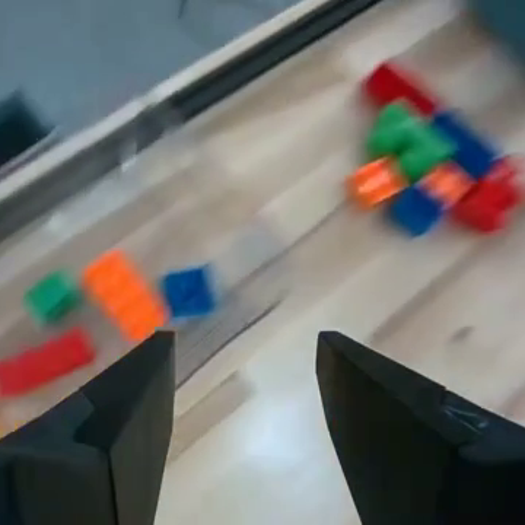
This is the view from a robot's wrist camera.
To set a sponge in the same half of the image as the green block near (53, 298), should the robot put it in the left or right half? left
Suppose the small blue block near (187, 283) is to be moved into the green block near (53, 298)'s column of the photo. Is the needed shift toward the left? yes
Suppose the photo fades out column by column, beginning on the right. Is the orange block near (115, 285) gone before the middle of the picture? no
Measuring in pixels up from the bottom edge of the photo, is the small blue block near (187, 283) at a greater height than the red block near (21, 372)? yes
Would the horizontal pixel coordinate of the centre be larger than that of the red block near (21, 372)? yes
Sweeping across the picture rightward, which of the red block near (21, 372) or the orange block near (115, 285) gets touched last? the orange block
